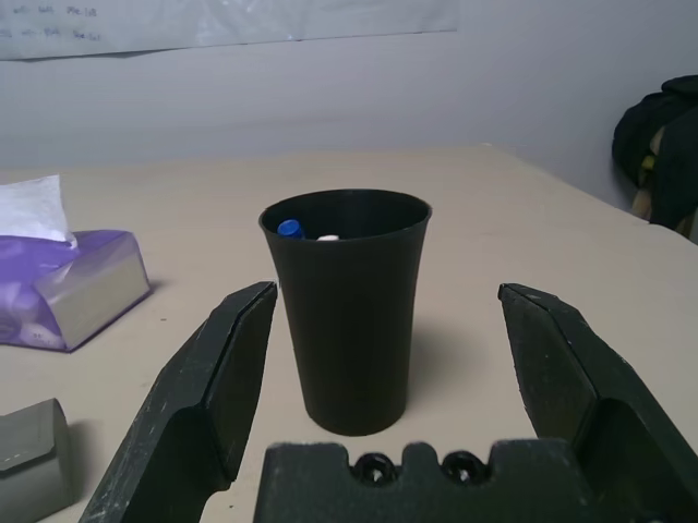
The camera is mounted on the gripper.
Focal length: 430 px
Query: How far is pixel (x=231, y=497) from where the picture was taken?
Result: The camera is 19.6 centimeters from pixel (x=231, y=497).
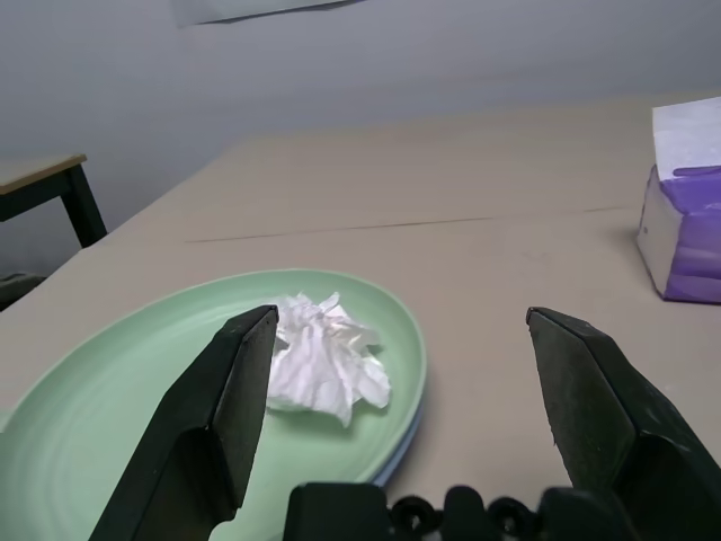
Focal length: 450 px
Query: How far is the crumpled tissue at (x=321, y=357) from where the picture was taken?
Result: The camera is 18.2 centimeters from the crumpled tissue at (x=321, y=357).
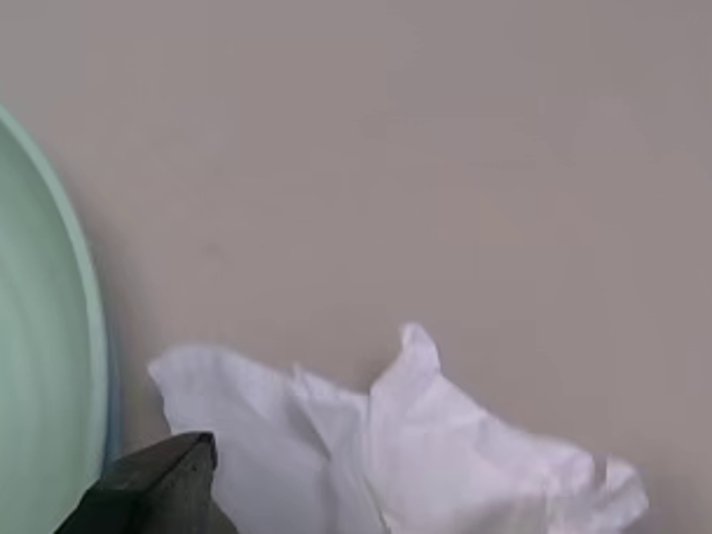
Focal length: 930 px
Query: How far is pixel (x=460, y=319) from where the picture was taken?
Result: The camera is 17.9 centimeters from pixel (x=460, y=319).
